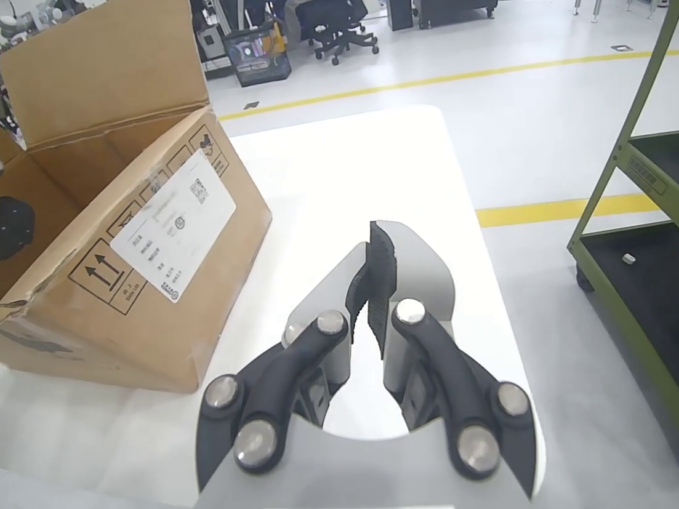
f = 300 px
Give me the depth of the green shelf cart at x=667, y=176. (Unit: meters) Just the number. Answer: 0.511
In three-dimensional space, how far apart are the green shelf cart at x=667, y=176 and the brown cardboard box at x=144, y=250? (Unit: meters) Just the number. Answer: 0.794
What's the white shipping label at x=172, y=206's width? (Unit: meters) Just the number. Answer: 0.070
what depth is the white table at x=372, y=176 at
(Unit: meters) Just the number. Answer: 0.438
